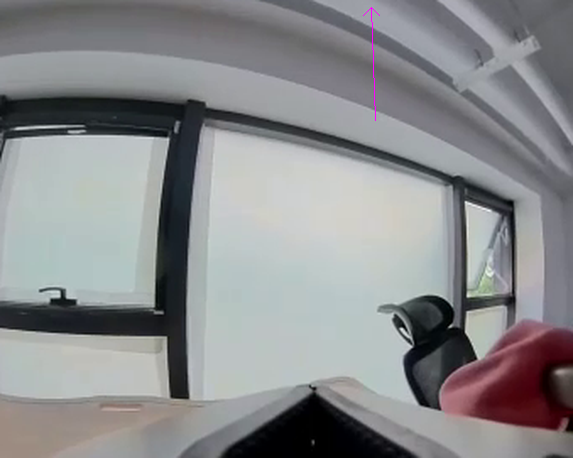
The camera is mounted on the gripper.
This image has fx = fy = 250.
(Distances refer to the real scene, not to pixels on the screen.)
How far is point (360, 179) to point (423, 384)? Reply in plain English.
Approximately 112.1cm.

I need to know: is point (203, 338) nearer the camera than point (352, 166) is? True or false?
True.

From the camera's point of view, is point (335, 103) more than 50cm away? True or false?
True.

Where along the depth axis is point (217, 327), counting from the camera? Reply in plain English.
It's roughly 103.6cm from the lens.

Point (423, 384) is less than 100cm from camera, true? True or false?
True.

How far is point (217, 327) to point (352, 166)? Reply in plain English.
Looks like 107.6cm.

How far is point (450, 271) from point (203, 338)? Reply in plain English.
Around 155.7cm.

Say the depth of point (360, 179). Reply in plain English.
138.7cm, roughly.

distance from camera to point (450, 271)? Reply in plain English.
150.1cm or so.

